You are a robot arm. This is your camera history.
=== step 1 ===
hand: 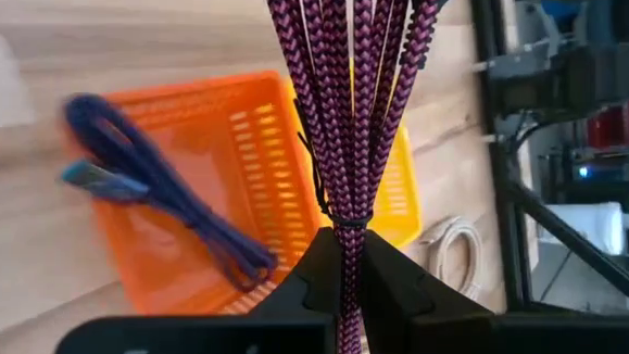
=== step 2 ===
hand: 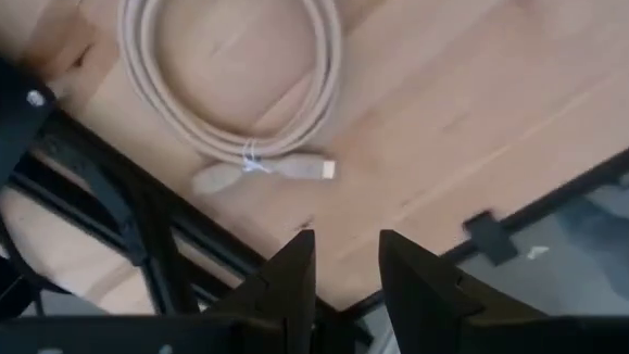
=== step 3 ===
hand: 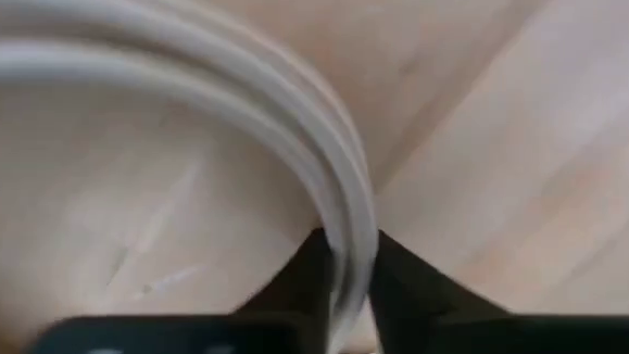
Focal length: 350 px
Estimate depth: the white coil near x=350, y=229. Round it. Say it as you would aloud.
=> four inches
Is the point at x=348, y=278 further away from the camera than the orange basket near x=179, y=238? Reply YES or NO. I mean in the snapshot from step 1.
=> NO
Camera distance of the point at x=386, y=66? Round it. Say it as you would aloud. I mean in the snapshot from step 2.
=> nine inches
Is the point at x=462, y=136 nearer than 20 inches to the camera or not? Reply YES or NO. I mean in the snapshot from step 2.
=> YES
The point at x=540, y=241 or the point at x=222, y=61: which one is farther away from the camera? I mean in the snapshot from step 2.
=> the point at x=540, y=241
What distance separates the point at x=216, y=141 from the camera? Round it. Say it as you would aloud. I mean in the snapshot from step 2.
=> ten inches
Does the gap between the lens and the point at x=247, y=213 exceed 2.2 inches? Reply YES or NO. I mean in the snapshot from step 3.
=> YES
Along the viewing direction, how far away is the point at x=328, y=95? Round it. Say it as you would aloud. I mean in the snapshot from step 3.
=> three inches
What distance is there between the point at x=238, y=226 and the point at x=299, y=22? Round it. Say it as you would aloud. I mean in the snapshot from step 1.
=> eight inches
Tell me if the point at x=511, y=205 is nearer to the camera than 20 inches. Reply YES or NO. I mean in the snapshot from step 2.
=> YES
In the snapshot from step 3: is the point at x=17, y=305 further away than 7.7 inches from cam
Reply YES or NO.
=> NO
